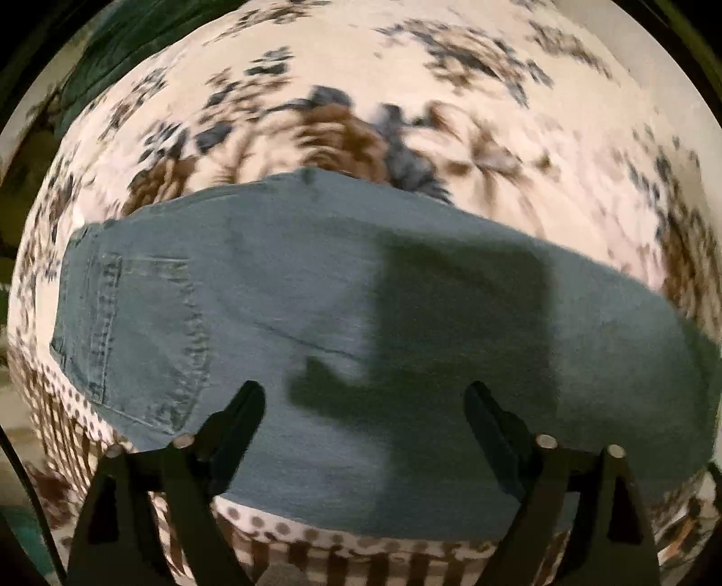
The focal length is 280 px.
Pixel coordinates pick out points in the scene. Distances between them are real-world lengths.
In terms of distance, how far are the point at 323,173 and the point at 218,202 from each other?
3.54 inches

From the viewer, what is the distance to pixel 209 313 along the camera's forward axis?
0.183 metres

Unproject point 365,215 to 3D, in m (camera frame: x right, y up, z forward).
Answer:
(0.003, 0.063, 0.185)

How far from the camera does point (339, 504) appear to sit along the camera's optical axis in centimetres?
14.9

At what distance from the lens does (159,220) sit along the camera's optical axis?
19.6 cm

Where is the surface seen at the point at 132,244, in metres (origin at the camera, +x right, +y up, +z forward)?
(-0.224, 0.060, 0.198)

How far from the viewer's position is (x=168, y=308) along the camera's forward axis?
18.7 cm

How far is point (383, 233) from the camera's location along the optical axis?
0.182m

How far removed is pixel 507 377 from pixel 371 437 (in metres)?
0.094

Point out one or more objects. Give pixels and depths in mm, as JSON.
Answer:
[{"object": "floral blanket", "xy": [451, 90], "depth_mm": 207}, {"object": "jeans", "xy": [361, 343], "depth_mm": 170}]

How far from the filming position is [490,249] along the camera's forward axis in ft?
0.571

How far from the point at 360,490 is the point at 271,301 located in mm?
139

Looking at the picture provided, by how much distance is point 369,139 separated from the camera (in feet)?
0.661

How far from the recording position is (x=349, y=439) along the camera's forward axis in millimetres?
158

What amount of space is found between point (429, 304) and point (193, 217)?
20.0cm
